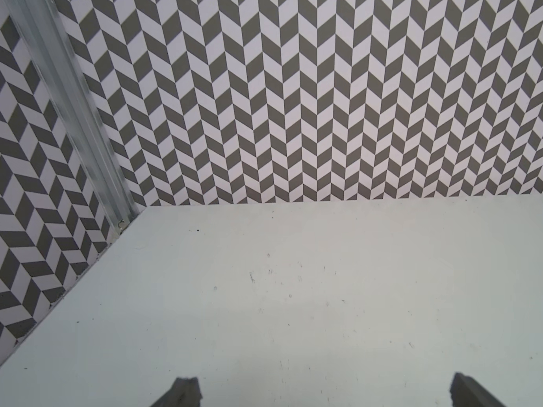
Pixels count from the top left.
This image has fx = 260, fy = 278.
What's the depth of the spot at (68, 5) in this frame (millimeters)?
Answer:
390
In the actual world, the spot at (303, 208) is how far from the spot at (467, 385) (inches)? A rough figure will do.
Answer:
15
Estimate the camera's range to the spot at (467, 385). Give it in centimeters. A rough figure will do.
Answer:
7
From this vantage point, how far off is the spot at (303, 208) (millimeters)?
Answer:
445
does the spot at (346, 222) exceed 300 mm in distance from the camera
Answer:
yes
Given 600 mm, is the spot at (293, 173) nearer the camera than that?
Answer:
yes
